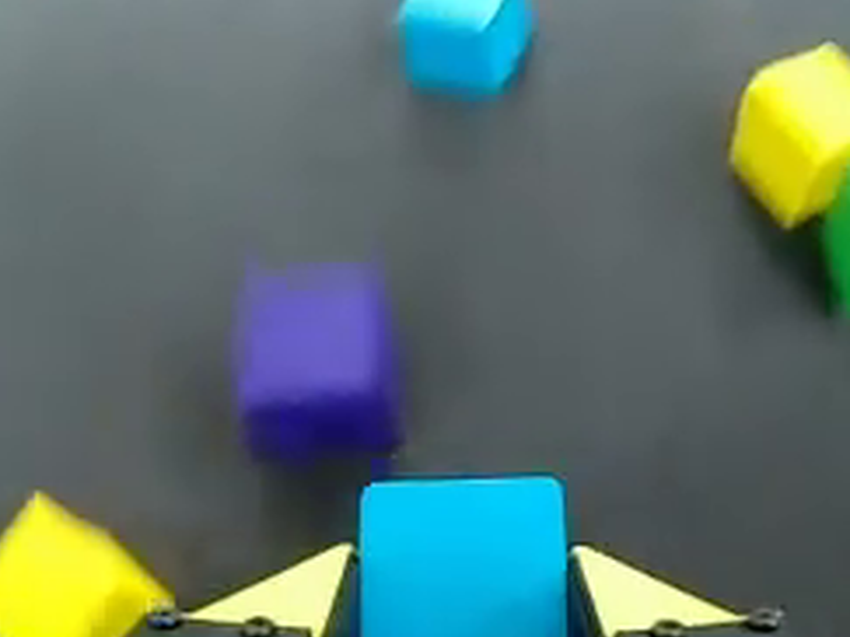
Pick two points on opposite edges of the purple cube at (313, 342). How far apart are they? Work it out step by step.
Actual size ≈ 4.2 cm
Endpoints: (308, 267), (321, 452)
Size in pixels = sqrt((321 - 308)^2 + (452 - 267)^2) = 185 px
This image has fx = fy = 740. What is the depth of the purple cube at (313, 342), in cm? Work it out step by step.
Depth = focal length * actual size / size in pixels = 740 * 4.2 / 185 = 16.8 cm
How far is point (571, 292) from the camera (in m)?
0.188
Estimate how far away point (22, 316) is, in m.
0.206
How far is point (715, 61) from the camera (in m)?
0.229
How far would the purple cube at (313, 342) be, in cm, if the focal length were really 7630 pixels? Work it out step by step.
Depth = focal length * actual size / size in pixels = 7630 * 4.2 / 185 = 173.2 cm
